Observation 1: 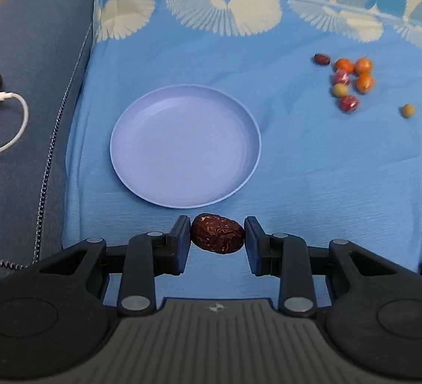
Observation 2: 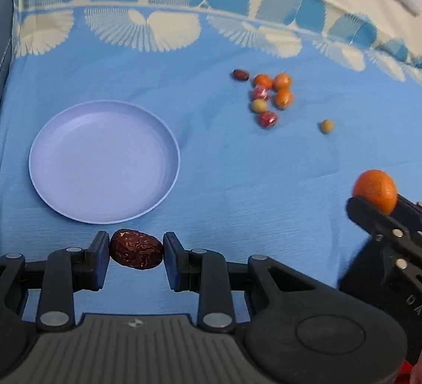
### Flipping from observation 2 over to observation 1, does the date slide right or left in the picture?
Right.

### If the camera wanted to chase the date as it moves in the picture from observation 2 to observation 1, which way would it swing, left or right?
Right.

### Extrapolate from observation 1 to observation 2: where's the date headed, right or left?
Left.

